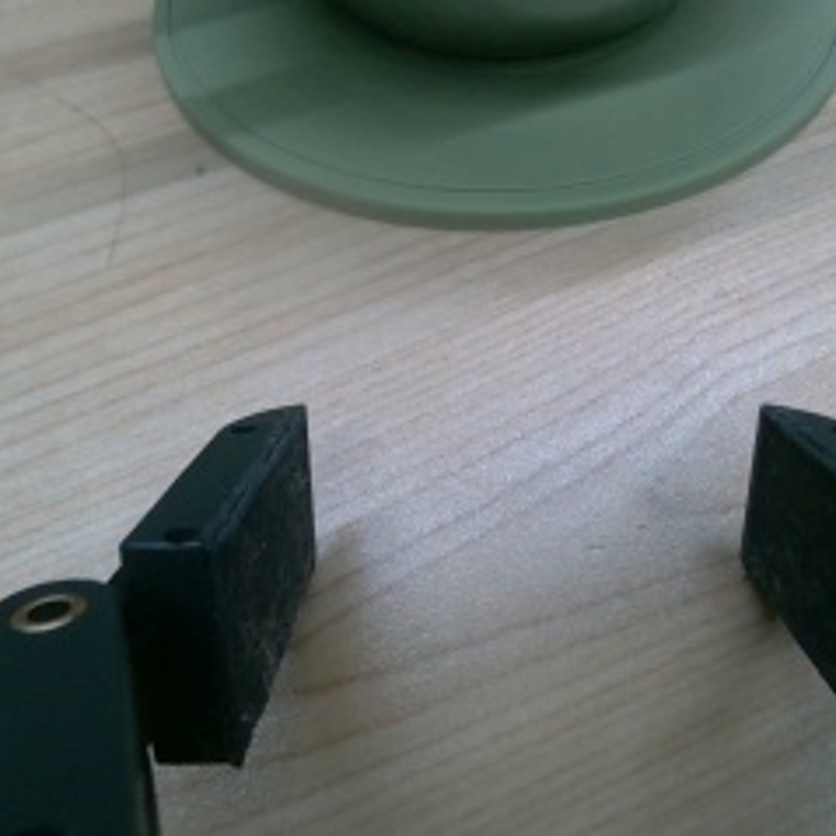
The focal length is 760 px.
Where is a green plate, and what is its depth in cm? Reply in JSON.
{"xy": [501, 148], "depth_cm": 14.7}
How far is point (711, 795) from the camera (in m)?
0.09
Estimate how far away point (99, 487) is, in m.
0.12
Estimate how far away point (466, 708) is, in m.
0.10
